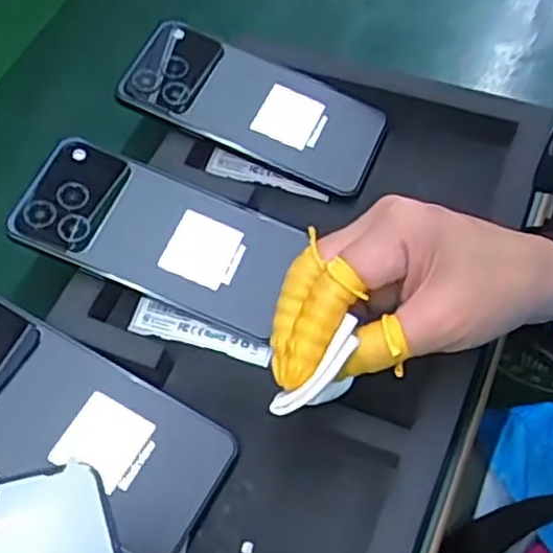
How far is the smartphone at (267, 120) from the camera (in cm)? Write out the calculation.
Edge pixels: (137, 55), (373, 163)
Physical span parallel to the image plane ≈ 16.6 cm
Span in pixels = √((373 - 137)² + (163 - 55)²) = 260 px
Focal length ≈ 730 px
Distance = focal length · physical span / span in pixels = 730 · 16.6 / 260 = 46.6 cm
